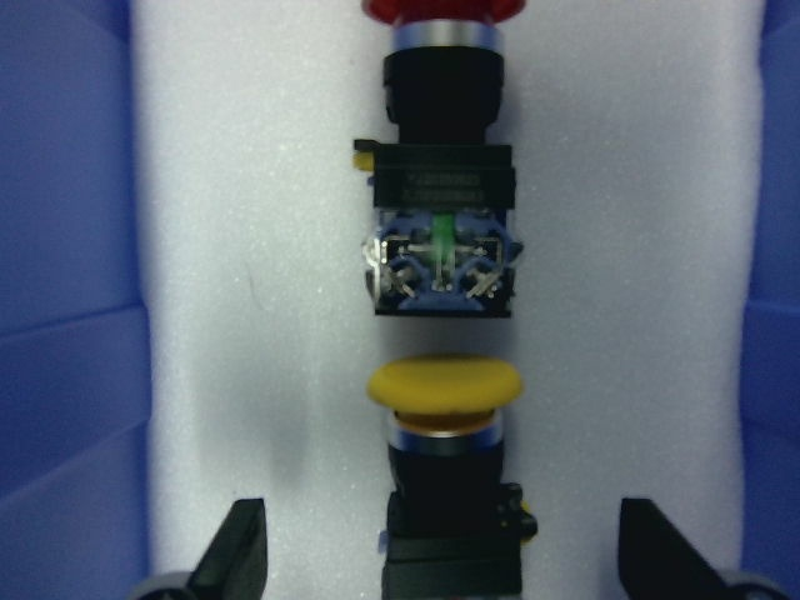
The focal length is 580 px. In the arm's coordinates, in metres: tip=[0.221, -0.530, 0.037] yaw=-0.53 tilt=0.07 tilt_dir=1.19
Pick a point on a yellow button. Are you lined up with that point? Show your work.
Yellow button: at (434, 384)
Going straight down, the gripper lands at: (448, 510)
Error right in the image ≈ -0.003 m
Error up in the image ≈ 0.039 m
Image right, in the arm's axes = (cos(yaw), sin(yaw)) = (cos(-0.53), sin(-0.53)) = (0.863, -0.506)
Image up, in the arm's axes = (-sin(yaw), cos(yaw)) = (0.506, 0.863)
Move = error right * image right + error up * image up = -0.003 * (0.863, -0.506) + 0.039 * (0.506, 0.863) = (0.017, 0.035) m
Target = tip + move = (0.221, -0.530) + (0.017, 0.035) = (0.238, -0.495) m
Length of the move = sqrt(0.017^2 + 0.035^2) = 0.039 m
Lined up (within 0.02 m)? 0.039 >= 0.02, so no
